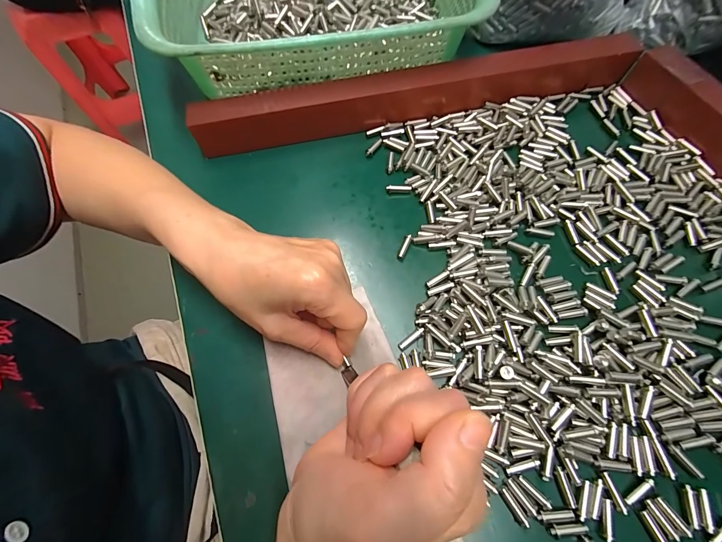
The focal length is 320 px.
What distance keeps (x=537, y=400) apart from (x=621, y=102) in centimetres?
29.2

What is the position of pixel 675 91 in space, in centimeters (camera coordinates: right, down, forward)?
(26.5, -15.2, 26.9)

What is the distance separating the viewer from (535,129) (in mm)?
289

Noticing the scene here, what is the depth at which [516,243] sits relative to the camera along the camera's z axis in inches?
9.67

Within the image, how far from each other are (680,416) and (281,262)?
259 mm

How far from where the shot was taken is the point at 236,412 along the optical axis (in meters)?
0.209

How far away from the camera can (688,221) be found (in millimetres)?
247

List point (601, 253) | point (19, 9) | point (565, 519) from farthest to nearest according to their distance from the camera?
point (19, 9)
point (601, 253)
point (565, 519)

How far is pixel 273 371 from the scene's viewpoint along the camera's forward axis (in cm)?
21.4

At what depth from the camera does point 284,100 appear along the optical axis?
10.58 inches

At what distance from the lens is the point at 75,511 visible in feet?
0.577

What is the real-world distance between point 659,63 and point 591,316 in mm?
234

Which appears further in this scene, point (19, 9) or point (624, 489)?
point (19, 9)

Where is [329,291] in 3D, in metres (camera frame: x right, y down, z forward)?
(-0.017, 0.011, 0.171)

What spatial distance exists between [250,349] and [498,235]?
0.204 metres

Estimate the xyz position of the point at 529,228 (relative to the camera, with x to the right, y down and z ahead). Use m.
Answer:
(0.133, -0.034, 0.252)

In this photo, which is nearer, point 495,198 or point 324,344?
point 324,344

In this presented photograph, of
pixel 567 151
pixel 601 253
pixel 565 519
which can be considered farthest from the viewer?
pixel 567 151

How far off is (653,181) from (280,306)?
1.026ft

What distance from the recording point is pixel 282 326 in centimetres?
19.3

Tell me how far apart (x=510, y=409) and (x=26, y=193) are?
1.147 ft

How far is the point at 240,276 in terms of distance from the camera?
0.179 meters

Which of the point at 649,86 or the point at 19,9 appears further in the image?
the point at 19,9
